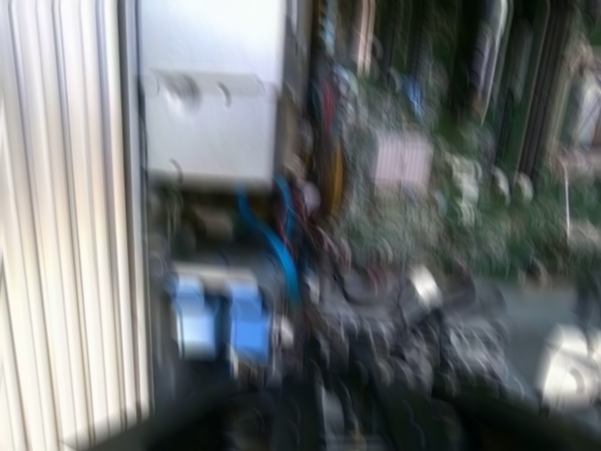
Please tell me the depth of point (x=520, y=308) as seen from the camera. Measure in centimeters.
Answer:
34.3 cm
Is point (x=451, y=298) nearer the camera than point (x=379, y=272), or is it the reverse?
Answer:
Point (x=451, y=298)
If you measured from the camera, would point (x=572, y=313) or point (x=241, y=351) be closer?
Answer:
Point (x=241, y=351)
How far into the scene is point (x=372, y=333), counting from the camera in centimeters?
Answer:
33.6 cm
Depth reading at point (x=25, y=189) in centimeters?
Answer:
36.5 cm
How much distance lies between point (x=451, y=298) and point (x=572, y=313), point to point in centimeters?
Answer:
23.0 cm
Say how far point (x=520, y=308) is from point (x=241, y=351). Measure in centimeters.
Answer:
27.3 cm
